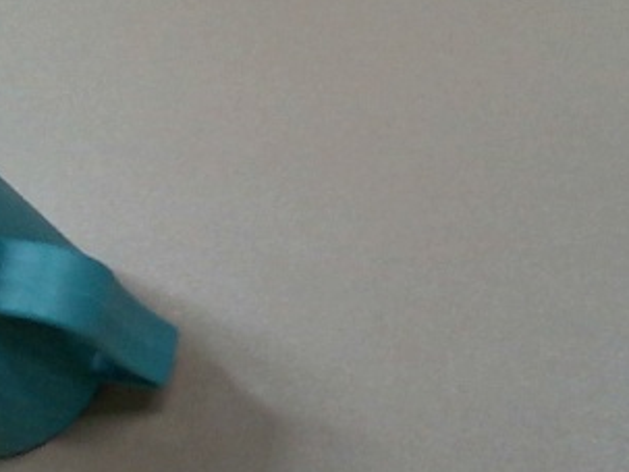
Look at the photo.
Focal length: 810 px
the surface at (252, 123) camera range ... 28.2 centimeters
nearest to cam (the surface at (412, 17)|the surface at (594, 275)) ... The surface at (594, 275)
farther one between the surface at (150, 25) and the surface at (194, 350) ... The surface at (150, 25)
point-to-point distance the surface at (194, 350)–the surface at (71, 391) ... 4.0 centimeters
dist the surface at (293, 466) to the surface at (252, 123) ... 11.8 centimeters
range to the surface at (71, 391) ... 23.2 centimeters
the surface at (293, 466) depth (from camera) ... 23.2 centimeters
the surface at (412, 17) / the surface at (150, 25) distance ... 9.9 centimeters
